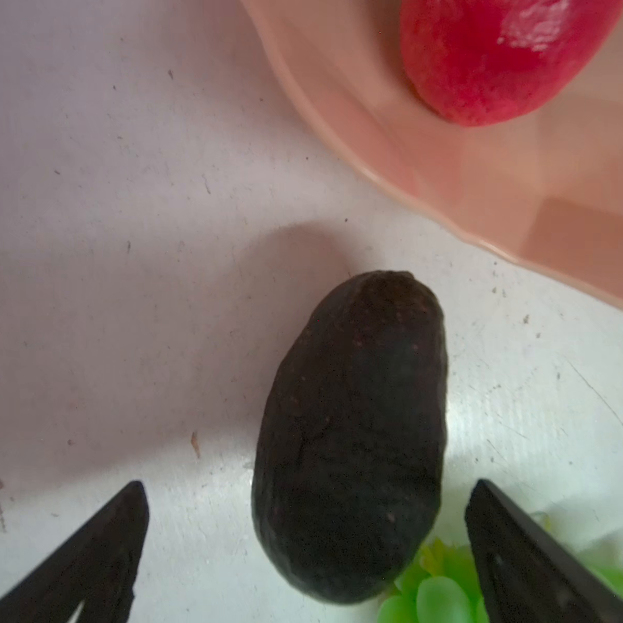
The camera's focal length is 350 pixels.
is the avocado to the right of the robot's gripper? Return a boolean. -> true
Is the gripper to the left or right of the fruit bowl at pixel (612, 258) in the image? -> left
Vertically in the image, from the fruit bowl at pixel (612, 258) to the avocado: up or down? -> down
